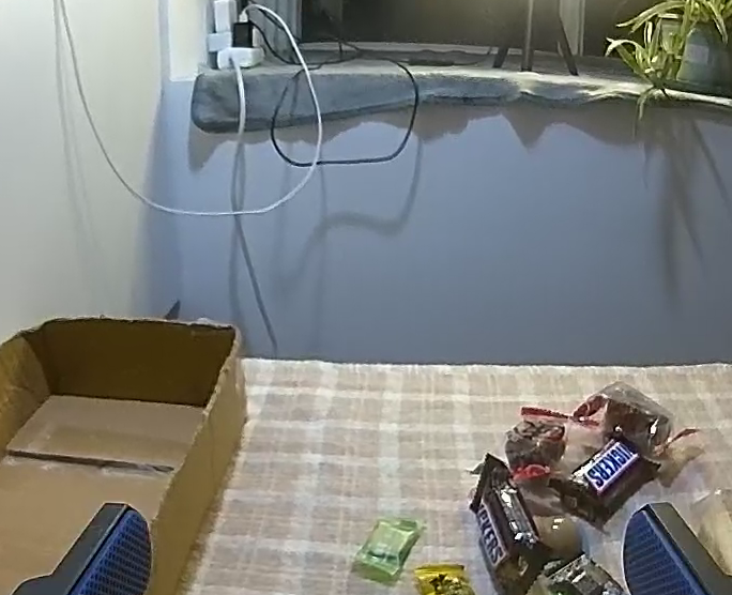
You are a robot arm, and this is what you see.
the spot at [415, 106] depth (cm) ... 83.5
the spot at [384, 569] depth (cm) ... 31.3
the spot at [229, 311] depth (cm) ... 96.9
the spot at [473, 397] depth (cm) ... 47.3
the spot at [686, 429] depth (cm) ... 42.4
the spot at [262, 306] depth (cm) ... 96.1
